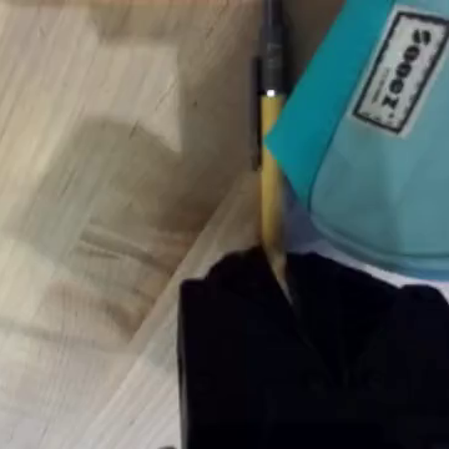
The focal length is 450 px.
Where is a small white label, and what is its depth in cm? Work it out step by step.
Pixel: (410, 50)
Edges: (374, 55), (432, 82)
Span in the image = sqrt((432 - 374)^2 + (82 - 55)^2) = 64 px
Real span ≈ 1.9 cm
Depth = focal length * real span / span in the image = 450 * 1.9 / 64 = 13.4 cm
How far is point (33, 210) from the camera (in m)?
0.192
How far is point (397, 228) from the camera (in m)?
0.137
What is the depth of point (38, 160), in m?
0.184
